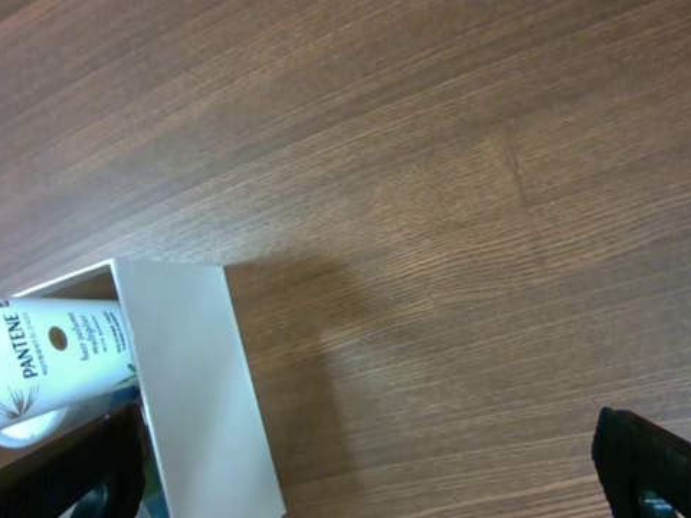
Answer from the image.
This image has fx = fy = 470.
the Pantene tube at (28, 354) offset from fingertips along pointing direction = 0.095m
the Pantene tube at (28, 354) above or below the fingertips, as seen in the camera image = Above
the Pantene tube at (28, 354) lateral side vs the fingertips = Left
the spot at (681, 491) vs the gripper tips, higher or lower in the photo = Lower
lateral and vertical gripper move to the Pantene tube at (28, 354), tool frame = Left 0.157m, down 0.053m
